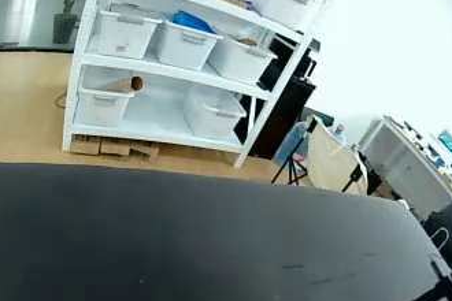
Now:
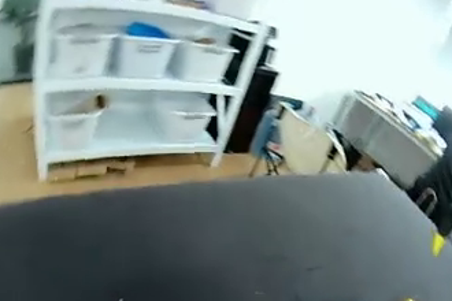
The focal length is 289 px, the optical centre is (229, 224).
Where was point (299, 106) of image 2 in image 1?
[329, 122]
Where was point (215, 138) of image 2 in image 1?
[242, 140]
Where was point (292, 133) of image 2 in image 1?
[319, 147]
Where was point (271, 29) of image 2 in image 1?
[314, 42]
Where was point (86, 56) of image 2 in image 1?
[129, 37]
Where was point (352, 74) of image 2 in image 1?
[384, 98]
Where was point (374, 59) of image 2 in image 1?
[409, 88]
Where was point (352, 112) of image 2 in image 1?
[379, 137]
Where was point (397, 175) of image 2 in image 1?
[414, 207]
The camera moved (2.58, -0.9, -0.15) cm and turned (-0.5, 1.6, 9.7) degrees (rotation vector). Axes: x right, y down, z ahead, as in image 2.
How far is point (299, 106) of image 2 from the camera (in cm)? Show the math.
In image 1: (329, 122)
Lens distortion: too large to triangulate
Depth by eye ≈ 245.7 cm
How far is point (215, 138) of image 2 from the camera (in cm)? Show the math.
In image 1: (242, 140)
Lens distortion: small
Without the rotation = (242, 140) rotated by (0.5, -1.6, -9.7) degrees = (219, 137)
Parallax in x = 219 − 215 = 4 px, too small to triangulate
Depth by eye ≈ 190.9 cm
